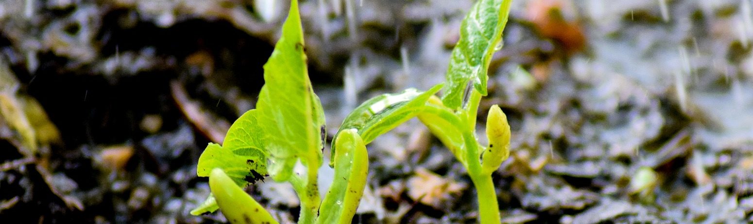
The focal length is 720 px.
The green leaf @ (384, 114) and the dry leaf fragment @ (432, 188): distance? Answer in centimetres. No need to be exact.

10 cm

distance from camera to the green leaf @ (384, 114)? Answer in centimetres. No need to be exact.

17 cm

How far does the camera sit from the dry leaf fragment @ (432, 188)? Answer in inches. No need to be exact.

10 in

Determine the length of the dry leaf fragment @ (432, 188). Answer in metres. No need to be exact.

0.02 m

